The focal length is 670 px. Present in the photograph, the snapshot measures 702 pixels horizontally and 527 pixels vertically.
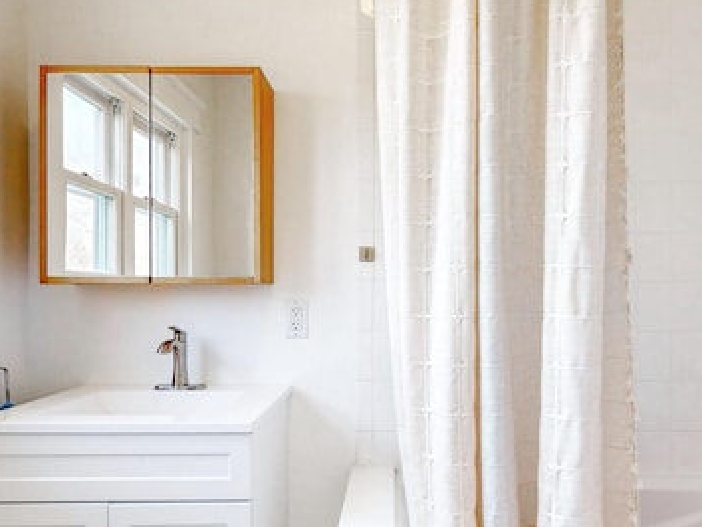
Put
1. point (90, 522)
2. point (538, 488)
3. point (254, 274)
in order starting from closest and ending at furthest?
point (538, 488) → point (90, 522) → point (254, 274)

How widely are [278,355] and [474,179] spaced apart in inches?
46.1

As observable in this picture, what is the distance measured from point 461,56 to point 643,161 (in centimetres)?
111

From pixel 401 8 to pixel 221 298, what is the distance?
1.20 metres

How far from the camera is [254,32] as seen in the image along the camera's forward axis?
7.00 ft

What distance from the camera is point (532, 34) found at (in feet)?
3.69

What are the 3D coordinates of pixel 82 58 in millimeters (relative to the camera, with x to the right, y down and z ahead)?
(-786, -611, 2187)

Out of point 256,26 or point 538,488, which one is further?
point 256,26

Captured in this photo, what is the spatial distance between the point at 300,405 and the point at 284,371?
114mm

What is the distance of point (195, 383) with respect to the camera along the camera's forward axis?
2090 mm

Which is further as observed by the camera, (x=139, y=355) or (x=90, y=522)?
(x=139, y=355)

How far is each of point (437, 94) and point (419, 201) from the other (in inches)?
7.2

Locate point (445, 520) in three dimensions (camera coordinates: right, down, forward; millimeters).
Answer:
(156, 421, 1076)

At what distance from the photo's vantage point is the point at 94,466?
5.37 feet

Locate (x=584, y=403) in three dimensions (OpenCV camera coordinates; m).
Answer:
(0.36, 0.22, 1.00)

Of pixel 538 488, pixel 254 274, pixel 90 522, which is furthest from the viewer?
pixel 254 274

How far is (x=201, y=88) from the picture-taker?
200 centimetres

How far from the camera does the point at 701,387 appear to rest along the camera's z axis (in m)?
1.90

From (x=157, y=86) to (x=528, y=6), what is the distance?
47.9 inches

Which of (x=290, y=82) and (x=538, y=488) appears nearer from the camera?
(x=538, y=488)

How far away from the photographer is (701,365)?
190cm

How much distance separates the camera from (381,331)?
2025 mm

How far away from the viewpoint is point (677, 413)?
191 cm
